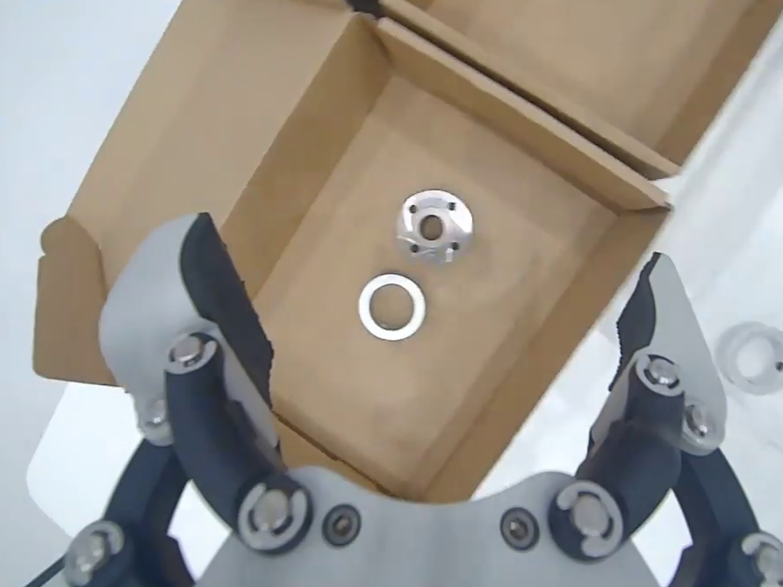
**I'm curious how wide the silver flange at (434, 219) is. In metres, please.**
~0.056m

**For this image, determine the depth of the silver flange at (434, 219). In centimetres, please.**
~32.0cm

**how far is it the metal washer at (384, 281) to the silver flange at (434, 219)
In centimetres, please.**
~6.0cm

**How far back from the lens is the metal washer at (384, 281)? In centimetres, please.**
~31.5cm

